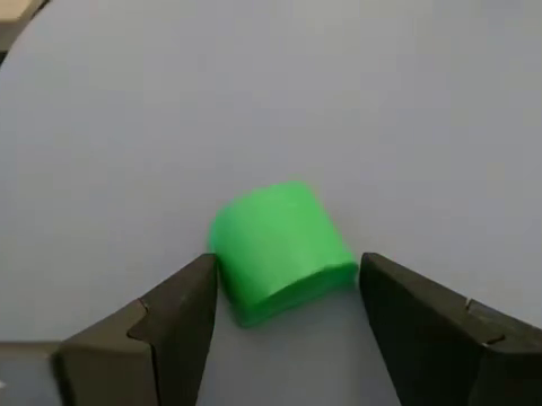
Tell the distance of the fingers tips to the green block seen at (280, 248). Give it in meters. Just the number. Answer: 0.018
